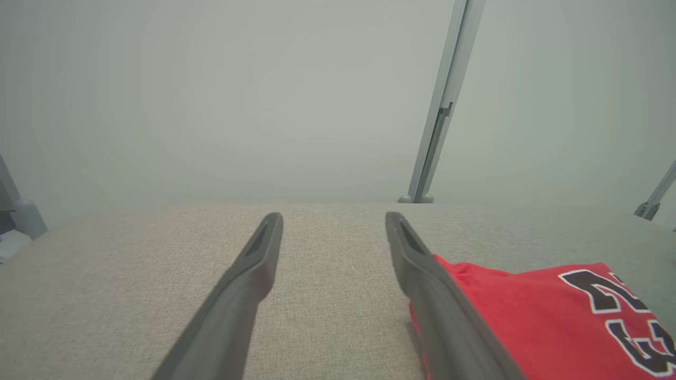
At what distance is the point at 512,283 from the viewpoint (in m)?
0.206

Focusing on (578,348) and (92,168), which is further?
(92,168)

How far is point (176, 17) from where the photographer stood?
481mm

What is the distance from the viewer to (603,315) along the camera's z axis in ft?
0.628

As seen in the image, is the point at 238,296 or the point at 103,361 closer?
the point at 238,296

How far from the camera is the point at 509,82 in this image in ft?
2.163

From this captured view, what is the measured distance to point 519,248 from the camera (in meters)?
0.336

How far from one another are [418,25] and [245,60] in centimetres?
38.6

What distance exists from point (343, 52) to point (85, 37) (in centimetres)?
50.9

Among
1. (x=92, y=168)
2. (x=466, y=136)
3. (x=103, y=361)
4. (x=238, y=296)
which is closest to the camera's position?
(x=238, y=296)

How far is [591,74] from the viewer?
0.674 m

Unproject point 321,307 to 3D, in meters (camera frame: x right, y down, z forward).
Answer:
(-0.015, 0.096, 0.226)

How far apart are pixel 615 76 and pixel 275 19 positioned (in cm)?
93.0

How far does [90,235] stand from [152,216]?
0.227 feet

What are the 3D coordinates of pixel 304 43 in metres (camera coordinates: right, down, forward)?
(-0.071, -0.334, 0.543)

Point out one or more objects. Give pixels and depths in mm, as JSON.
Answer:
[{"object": "jersey", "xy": [538, 316], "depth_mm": 185}]

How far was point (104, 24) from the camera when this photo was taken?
462 mm

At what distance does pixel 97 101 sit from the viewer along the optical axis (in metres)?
0.517
